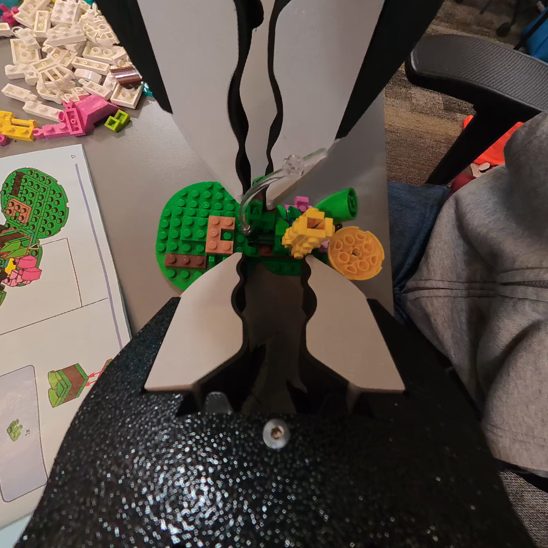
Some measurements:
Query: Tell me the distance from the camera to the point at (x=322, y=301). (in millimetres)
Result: 91 millimeters
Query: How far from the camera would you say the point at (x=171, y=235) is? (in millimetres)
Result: 140 millimeters
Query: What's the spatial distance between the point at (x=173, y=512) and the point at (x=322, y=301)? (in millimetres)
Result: 70 millimeters
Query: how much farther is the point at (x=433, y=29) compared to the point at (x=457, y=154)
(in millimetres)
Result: 1095 millimeters
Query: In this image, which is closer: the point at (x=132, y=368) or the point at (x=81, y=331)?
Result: The point at (x=132, y=368)
